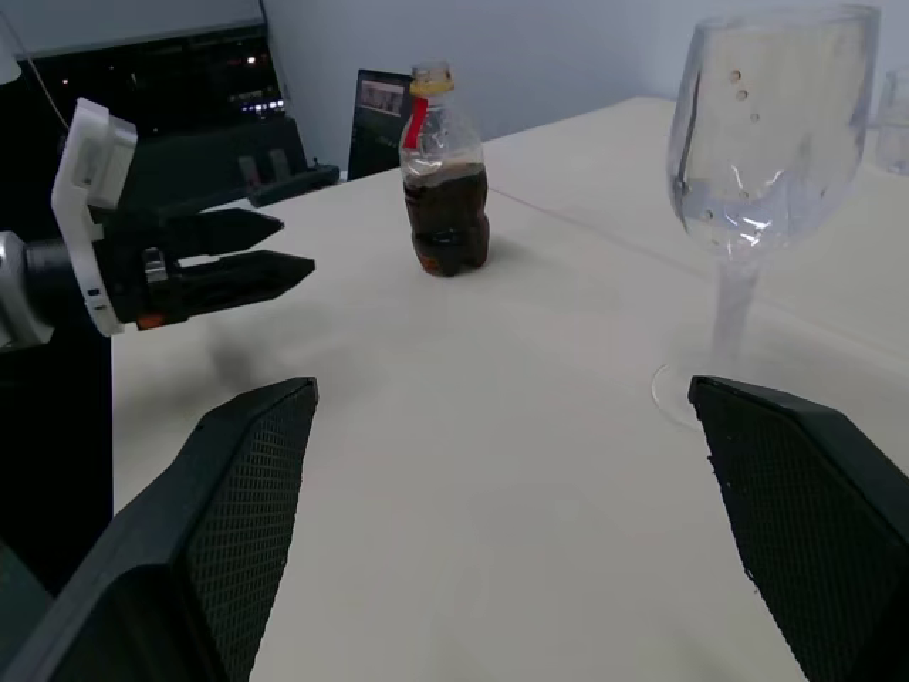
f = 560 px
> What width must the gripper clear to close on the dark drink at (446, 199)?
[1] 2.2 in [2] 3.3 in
1
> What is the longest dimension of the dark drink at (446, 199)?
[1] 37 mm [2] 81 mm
2
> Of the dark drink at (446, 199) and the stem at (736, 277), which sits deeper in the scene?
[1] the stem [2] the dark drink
2
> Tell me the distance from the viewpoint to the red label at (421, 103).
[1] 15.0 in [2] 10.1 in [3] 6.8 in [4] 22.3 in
1
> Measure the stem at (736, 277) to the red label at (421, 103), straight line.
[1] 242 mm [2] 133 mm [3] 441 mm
1
